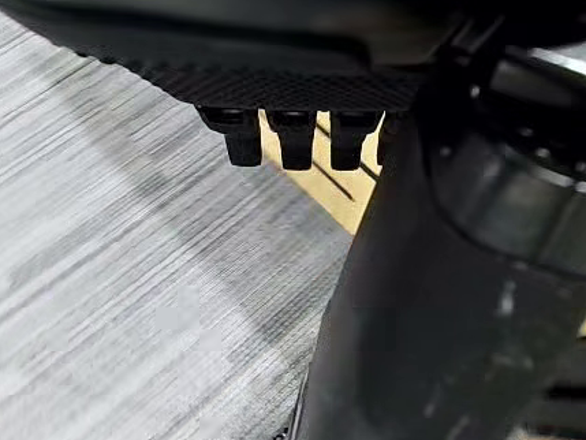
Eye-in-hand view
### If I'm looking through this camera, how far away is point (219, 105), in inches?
Roughly 3.7 in

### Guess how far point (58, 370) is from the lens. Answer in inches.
Roughly 25.6 in

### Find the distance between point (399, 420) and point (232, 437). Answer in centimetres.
Roughly 59.8 cm

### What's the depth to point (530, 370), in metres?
Roughly 0.058 m

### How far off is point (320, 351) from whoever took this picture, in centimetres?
Roughly 8.6 cm

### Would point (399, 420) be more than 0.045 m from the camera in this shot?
Yep

